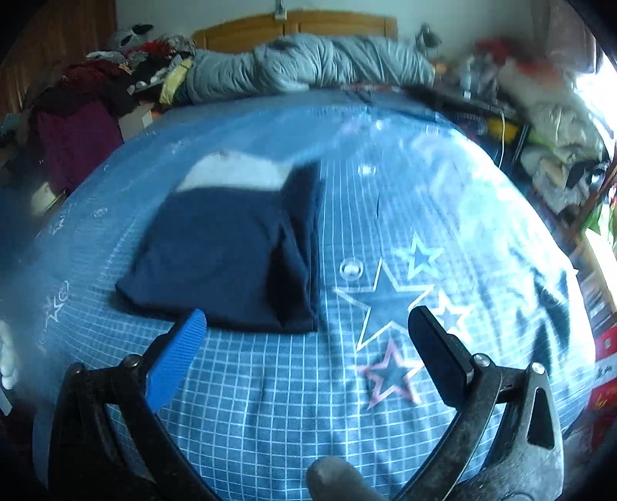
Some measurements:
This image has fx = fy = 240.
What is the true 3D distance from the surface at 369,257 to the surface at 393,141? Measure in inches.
16.6
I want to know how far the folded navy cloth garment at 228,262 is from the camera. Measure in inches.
10.9
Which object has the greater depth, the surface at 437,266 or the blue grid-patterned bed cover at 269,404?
surface at 437,266
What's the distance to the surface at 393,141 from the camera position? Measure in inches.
22.3
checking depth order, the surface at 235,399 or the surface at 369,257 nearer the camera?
surface at 235,399
